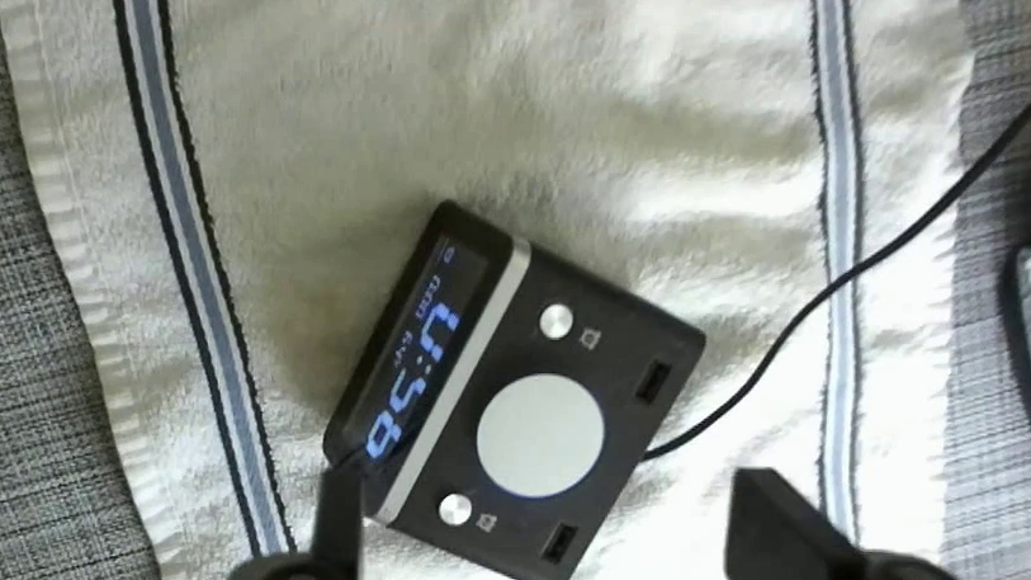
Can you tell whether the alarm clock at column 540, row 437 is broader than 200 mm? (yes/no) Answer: no
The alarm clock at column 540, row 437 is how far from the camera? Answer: 0.278 m
